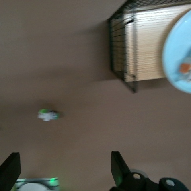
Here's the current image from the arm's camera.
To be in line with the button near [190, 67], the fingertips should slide 25.2 cm right.
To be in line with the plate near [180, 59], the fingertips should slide 23.9 cm right.
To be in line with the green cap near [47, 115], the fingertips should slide 9.1 cm left.
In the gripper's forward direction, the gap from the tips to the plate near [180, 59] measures 18.3 cm.
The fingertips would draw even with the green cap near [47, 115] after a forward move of 37.3 cm.
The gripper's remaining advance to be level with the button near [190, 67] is 17.3 cm.
